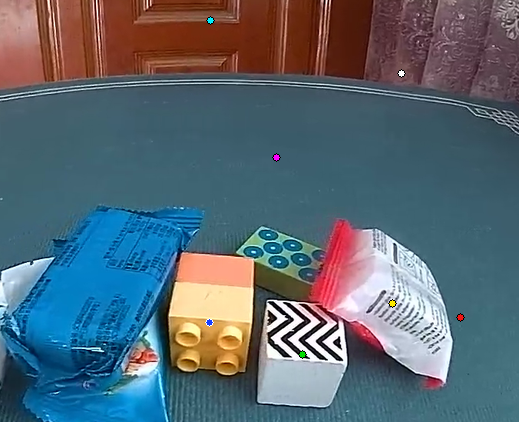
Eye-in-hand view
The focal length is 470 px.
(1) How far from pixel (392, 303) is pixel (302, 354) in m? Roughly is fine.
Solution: 0.04 meters.
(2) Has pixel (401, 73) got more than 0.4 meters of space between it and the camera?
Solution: Yes.
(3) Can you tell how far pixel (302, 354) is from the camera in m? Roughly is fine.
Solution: 0.16 meters.
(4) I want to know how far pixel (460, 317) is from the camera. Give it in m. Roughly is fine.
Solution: 0.23 meters.
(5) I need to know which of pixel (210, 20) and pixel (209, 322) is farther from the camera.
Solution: Pixel (210, 20).
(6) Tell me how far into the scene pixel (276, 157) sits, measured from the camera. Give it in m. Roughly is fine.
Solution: 0.35 meters.
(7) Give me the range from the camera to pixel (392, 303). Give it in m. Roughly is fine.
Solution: 0.18 meters.
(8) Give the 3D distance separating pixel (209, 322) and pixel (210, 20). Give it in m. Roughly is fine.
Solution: 0.77 meters.
